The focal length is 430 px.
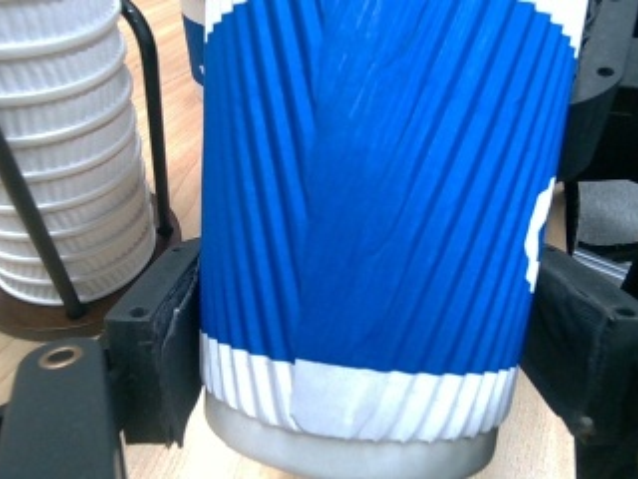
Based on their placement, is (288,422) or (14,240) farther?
(14,240)

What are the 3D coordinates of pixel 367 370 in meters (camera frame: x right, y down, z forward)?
(0.007, 0.018, 0.061)

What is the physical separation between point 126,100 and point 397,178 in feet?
0.487

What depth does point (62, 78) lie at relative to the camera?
0.137 metres

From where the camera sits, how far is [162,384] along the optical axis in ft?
0.227

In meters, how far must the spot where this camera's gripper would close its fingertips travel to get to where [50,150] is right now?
0.114

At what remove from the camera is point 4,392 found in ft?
0.597

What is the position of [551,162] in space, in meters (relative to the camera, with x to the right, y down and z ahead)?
(0.035, -0.011, 0.065)

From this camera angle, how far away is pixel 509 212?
0.061 metres

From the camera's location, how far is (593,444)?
0.232ft

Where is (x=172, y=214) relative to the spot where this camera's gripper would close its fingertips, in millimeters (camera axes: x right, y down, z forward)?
(-93, -22, 137)

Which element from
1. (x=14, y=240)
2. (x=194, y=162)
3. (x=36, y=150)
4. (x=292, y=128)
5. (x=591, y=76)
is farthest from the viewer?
(x=194, y=162)

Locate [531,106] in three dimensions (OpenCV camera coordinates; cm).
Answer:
(2.9, -1.8, 5.9)

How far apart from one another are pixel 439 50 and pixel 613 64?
63 millimetres

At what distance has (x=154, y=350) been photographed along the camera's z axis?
67mm

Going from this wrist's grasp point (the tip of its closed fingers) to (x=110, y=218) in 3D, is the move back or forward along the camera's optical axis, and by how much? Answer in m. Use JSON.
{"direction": "forward", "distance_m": 0.071}

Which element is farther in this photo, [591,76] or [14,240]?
[14,240]

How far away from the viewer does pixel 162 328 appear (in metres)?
0.070

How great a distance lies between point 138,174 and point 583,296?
0.180 metres

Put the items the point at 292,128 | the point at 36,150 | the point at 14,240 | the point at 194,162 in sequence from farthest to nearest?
the point at 194,162, the point at 14,240, the point at 36,150, the point at 292,128

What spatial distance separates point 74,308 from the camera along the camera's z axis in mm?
194

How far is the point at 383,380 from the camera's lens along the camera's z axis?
61 mm

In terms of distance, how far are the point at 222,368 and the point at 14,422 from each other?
0.089 ft

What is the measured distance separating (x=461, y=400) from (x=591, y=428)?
0.97 inches

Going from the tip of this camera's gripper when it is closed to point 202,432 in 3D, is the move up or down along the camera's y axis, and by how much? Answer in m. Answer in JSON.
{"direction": "down", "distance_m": 0.075}
